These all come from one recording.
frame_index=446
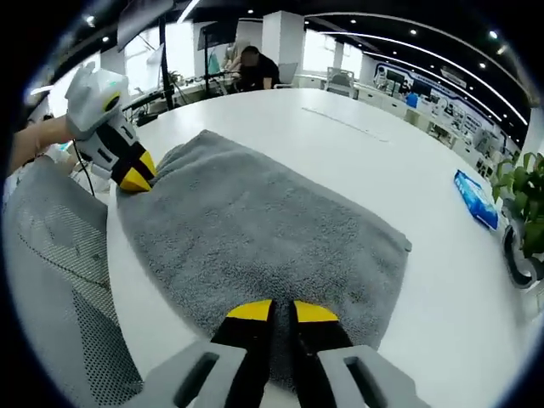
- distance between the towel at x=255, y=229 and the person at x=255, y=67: 224 cm
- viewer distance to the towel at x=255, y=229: 15 cm
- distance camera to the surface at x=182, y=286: 11 cm
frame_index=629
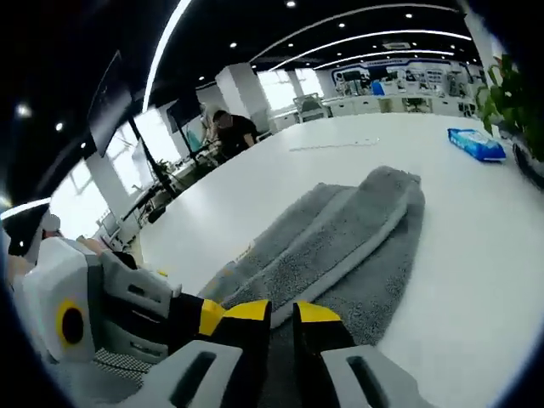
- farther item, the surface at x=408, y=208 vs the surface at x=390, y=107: the surface at x=390, y=107
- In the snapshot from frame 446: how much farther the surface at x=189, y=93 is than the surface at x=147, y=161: 129 cm
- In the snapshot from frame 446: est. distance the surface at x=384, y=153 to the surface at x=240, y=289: 38 cm
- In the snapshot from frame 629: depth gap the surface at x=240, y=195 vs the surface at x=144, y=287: 34 cm
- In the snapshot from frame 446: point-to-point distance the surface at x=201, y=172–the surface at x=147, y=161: 9 cm
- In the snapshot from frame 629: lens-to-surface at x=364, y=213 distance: 18 cm
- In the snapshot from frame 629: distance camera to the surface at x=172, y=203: 69 cm
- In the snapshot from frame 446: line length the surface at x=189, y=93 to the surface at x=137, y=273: 216 cm
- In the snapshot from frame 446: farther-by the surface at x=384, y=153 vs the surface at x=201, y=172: 12 cm
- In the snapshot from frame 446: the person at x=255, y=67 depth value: 153 cm
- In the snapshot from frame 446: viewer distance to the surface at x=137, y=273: 13 cm
